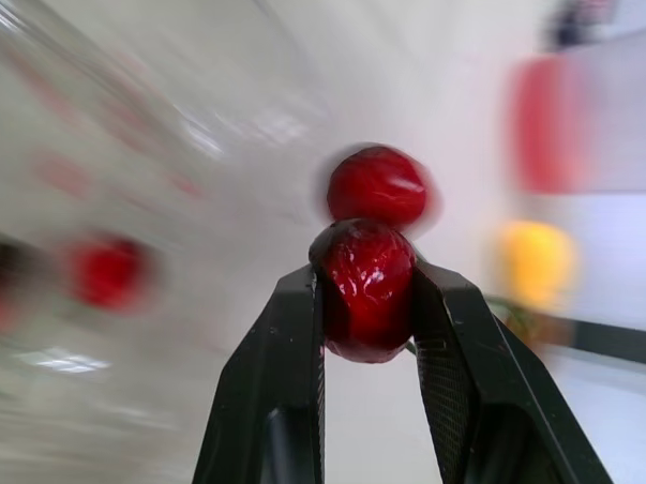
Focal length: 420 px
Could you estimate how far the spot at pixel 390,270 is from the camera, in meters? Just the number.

0.086

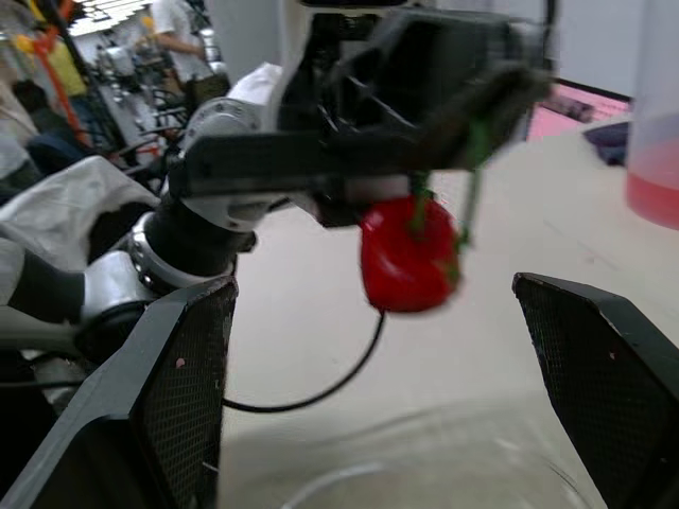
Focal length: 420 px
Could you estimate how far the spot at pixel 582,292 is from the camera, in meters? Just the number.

0.080

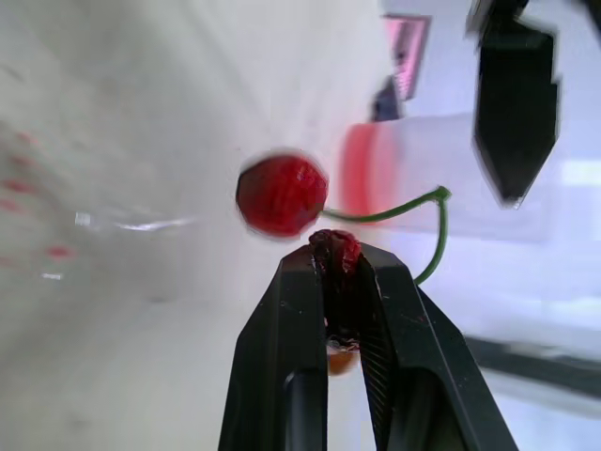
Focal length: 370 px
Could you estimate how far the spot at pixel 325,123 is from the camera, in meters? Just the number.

0.459

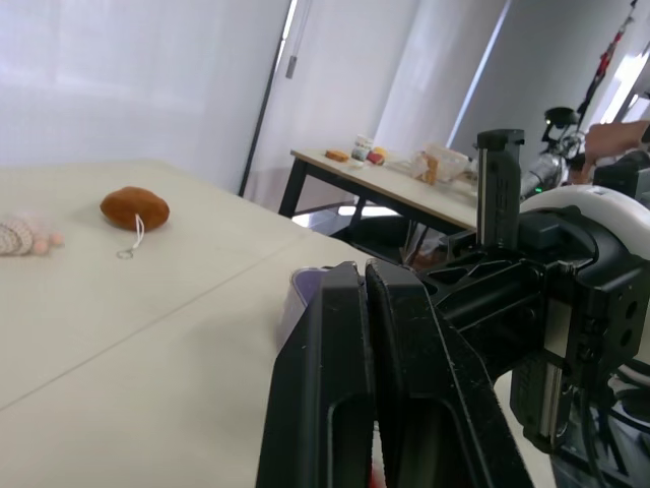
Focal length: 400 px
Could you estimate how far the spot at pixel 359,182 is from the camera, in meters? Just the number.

1.302

